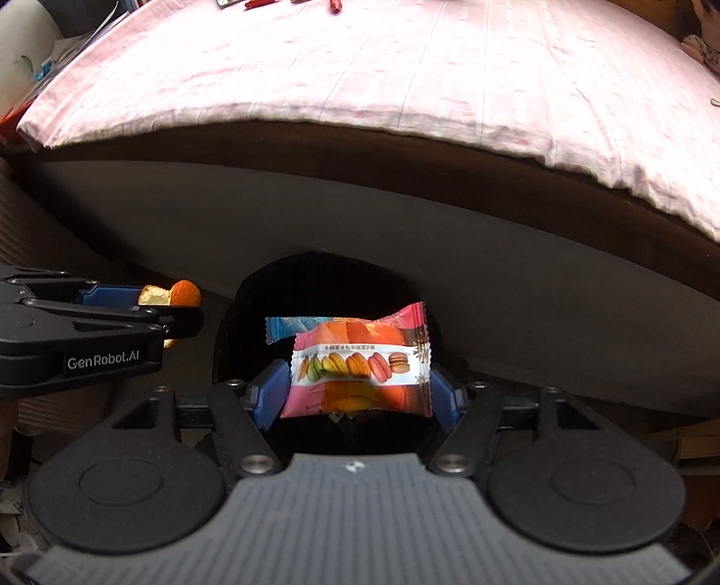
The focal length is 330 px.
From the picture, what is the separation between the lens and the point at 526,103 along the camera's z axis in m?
0.16

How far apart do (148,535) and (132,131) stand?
27.6 cm

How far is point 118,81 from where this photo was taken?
250 millimetres

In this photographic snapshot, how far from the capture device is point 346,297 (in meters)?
0.44

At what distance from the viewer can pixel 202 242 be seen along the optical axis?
1.691ft

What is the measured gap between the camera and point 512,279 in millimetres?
318

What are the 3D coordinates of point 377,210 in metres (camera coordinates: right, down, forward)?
(0.019, -0.067, 0.294)

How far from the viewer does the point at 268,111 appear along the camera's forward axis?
6.80 inches

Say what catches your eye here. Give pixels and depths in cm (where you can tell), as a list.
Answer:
- blue wrapper strip (289, 328)
- pink striped bedsheet (406, 76): 17.4 cm

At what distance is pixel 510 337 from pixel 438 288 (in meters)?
0.16

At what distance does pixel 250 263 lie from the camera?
1.748ft

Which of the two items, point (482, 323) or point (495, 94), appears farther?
point (482, 323)

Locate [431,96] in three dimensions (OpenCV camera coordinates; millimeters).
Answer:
(42, -106, 163)

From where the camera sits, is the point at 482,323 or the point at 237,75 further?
the point at 482,323

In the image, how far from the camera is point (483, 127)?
0.15 metres

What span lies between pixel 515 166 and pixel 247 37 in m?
0.25

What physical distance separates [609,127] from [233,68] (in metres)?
0.27

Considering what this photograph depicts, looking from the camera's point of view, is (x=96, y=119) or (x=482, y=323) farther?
(x=482, y=323)
